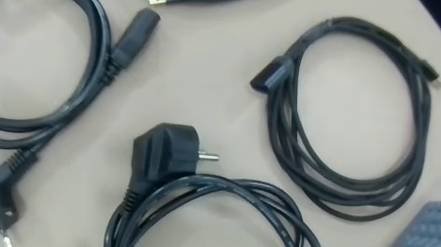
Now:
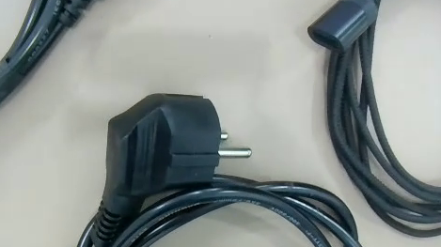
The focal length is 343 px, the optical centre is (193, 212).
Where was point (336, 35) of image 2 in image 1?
[265, 84]
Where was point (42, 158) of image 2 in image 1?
[86, 168]
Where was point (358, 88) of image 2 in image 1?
[289, 120]
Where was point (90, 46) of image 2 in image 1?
[119, 99]
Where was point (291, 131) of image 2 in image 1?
[246, 149]
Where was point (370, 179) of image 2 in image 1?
[305, 177]
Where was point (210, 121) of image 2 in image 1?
[193, 137]
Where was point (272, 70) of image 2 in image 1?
[231, 112]
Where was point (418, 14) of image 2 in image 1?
[333, 65]
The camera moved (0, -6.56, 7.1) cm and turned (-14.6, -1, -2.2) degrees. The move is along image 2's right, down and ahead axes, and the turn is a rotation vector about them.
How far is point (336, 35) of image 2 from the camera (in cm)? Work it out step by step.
In image 1: (265, 84)
Lens distortion: too large to triangulate
Estimated depth: about 12.0 cm
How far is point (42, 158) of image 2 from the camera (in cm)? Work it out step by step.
In image 1: (86, 168)
Lens distortion: too large to triangulate
Estimated depth: about 14.3 cm
